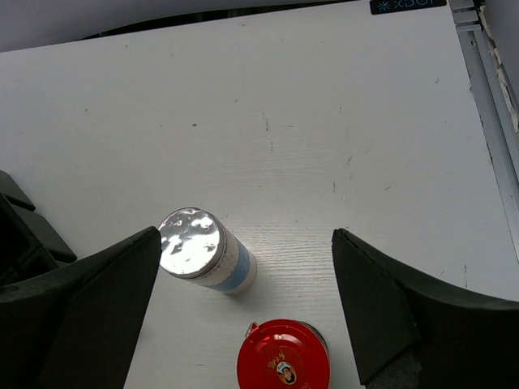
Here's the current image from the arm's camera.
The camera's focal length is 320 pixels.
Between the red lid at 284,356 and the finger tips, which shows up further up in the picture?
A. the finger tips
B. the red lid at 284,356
A.
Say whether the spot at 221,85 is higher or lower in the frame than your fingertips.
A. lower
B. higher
B.
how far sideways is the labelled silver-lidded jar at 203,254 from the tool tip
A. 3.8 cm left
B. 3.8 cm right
A.
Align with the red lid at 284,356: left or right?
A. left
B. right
B.
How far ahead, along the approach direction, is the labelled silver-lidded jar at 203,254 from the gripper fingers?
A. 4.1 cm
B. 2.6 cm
A.
